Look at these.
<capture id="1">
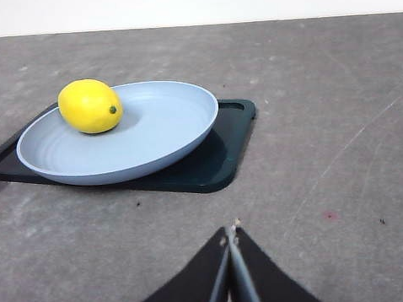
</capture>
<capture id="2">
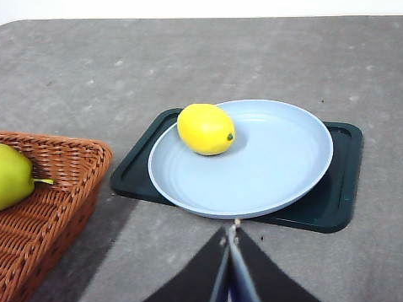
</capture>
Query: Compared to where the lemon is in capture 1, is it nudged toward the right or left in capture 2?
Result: right
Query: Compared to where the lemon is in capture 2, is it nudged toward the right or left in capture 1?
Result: left
